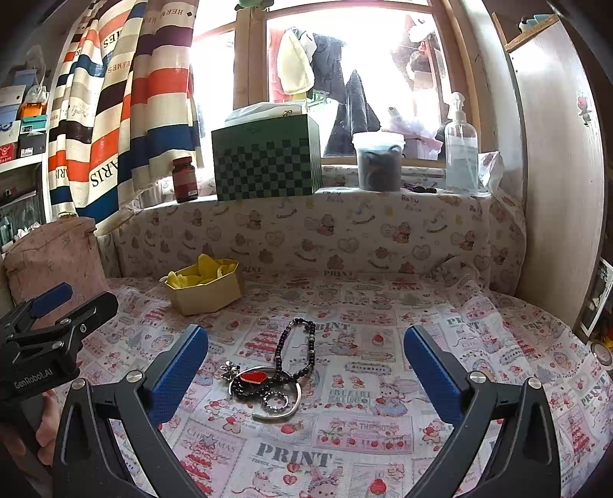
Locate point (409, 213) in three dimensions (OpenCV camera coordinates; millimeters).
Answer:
(174, -77, 366)

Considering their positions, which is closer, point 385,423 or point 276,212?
point 385,423

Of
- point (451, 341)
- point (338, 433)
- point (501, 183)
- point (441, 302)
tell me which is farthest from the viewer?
point (501, 183)

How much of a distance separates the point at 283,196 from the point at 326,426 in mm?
331

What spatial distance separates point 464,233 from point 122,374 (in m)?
0.552

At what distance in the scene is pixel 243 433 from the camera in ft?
0.456

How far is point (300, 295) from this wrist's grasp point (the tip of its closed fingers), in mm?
223

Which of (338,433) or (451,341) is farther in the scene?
(451,341)

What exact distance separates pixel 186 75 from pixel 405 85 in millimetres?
945

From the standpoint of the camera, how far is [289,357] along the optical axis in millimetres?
229

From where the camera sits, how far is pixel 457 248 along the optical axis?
1.205 ft

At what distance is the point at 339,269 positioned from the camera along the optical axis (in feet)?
1.411

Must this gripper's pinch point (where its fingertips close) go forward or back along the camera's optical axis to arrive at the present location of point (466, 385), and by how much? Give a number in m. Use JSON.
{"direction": "back", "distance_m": 0.073}

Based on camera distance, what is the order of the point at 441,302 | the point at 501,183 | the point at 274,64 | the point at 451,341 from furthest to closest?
1. the point at 274,64
2. the point at 501,183
3. the point at 441,302
4. the point at 451,341

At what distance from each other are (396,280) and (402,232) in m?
0.085

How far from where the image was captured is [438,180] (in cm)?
43.2

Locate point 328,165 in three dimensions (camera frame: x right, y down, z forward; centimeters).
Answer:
(4.8, -20.0, 47.7)

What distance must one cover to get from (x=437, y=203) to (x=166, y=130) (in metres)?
0.549

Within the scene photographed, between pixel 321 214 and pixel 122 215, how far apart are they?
1.723 feet

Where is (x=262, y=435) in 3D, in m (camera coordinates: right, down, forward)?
(-0.033, 0.133, 0.139)

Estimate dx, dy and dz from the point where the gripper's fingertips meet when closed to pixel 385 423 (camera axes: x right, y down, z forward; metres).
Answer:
(0.059, 0.090, 0.012)

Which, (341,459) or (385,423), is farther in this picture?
(385,423)

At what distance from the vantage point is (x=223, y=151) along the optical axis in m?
0.359

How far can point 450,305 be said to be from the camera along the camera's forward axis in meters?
0.272

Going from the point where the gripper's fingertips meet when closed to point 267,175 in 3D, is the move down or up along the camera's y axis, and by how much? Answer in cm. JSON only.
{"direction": "up", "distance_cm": 17.3}

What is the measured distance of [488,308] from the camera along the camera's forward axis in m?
0.241

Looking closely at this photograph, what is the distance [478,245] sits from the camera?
0.347 m
